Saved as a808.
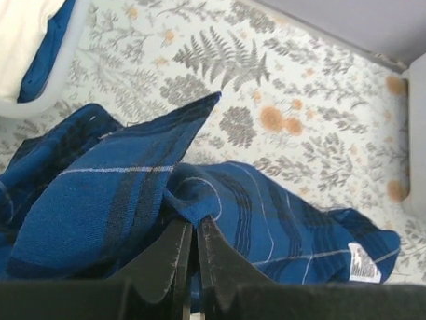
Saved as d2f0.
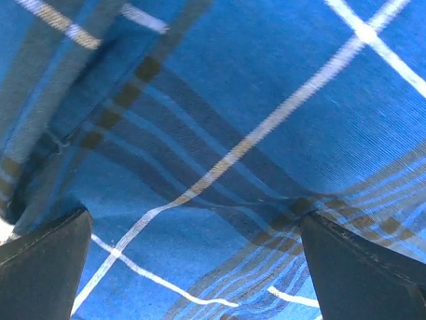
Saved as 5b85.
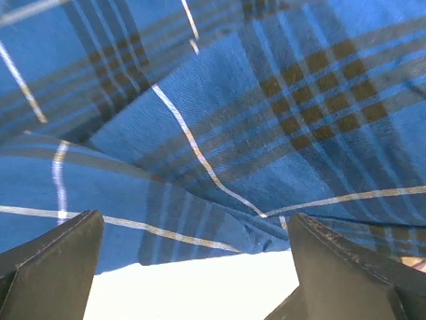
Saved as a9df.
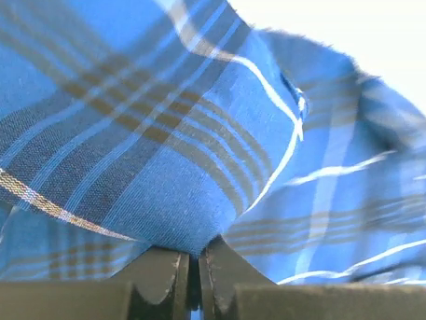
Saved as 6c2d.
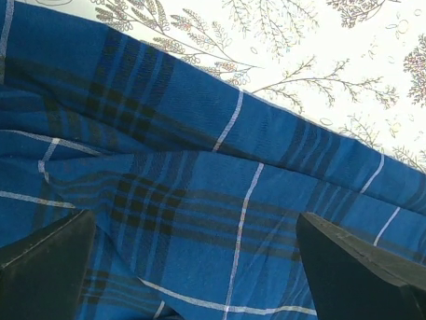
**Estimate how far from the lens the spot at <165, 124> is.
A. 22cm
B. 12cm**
A.

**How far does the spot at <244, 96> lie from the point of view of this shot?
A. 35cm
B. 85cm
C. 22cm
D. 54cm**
C.

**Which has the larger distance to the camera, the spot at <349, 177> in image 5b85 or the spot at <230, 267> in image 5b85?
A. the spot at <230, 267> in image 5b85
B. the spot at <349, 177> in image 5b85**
A.

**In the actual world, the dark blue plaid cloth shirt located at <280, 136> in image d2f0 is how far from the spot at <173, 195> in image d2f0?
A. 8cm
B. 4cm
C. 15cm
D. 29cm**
B.

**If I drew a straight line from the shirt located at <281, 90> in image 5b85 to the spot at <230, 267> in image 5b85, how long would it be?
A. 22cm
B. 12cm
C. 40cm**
A.

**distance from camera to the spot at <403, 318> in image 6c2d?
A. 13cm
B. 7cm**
B.

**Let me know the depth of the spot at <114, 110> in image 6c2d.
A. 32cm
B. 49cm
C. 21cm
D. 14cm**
C.

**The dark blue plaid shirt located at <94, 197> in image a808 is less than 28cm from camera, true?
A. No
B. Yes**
B.

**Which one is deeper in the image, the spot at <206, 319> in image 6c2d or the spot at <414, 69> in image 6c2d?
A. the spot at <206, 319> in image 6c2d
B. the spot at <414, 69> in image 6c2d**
B.

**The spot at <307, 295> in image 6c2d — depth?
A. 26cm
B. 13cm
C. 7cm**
A.

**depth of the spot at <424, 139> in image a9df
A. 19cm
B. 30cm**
B.

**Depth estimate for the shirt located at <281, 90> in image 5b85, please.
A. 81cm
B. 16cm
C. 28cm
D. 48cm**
B.

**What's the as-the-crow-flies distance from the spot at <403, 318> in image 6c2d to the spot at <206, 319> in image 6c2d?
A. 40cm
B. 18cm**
B.

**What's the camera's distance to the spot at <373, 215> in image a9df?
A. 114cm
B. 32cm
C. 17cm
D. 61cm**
B.

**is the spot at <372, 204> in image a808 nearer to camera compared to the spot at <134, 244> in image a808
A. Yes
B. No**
B.

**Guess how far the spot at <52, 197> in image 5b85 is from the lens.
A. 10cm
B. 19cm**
B.

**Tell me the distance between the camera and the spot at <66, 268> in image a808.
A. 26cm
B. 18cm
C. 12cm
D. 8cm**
C.

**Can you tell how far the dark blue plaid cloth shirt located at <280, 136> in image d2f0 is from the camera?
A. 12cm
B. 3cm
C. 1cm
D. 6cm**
A.

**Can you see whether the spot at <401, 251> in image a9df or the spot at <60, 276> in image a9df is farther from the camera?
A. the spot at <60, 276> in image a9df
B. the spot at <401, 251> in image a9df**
B.

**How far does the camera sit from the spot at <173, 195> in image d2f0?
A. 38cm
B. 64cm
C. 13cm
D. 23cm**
C.

